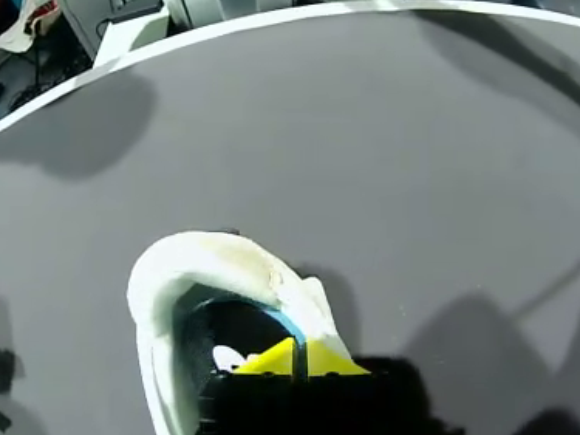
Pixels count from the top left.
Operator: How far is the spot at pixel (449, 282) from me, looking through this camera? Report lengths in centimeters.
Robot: 19.0 centimeters
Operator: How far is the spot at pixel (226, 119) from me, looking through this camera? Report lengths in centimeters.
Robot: 25.9 centimeters
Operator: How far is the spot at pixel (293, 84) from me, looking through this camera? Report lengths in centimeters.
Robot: 26.9 centimeters
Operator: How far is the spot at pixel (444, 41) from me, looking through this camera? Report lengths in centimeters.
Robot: 28.5 centimeters
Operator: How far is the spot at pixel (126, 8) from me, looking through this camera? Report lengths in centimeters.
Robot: 76.9 centimeters
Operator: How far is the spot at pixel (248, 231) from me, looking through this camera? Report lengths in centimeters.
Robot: 21.7 centimeters
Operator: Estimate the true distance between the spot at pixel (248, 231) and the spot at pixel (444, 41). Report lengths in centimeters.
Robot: 28.4 centimeters
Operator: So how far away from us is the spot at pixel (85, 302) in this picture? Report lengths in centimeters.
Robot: 20.7 centimeters
